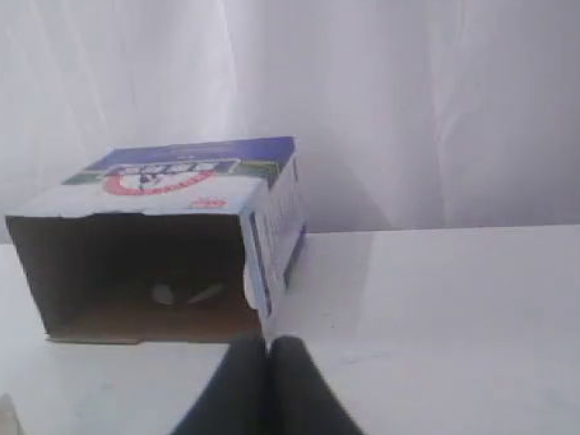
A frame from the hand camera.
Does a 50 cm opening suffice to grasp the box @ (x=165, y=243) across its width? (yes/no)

Yes.

